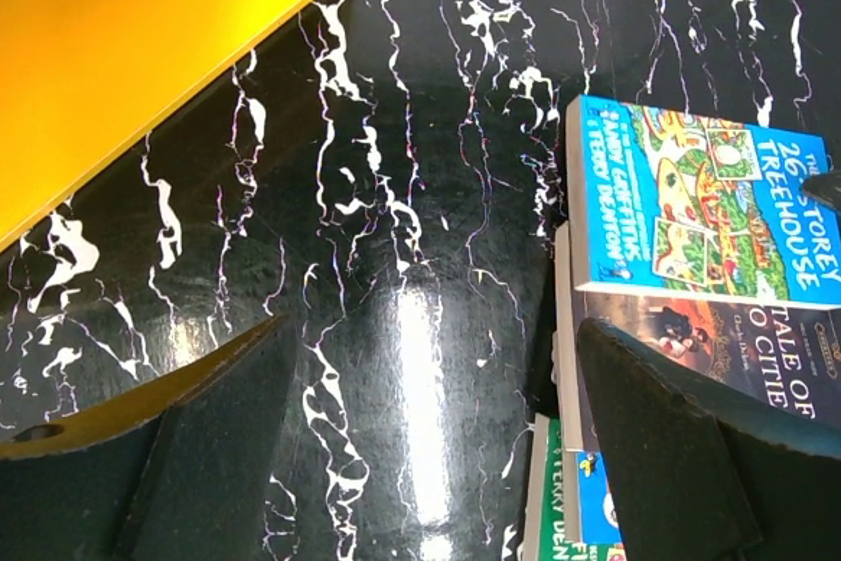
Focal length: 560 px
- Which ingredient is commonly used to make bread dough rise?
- Yeast
- How far sideways must you move the gripper to be aligned with the books at column 707, row 205?
- Right 17.1 cm
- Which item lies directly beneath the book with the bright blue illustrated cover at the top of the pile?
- A dark-covered copy of A Tale of Two Cities.
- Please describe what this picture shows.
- A dark gripper is positioned over a glossy black surface with white marbling, with a stack of books on the right and a yellow-orange object in the upper left corner.
- Give me the depth of the books at column 707, row 205.
- About 37.0 cm
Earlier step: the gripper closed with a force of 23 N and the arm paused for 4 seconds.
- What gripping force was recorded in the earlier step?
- 23 N
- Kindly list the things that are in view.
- The view contains several stacked books, a black marbled surface, a yellow-orange object and the dark fingers of a gripper.
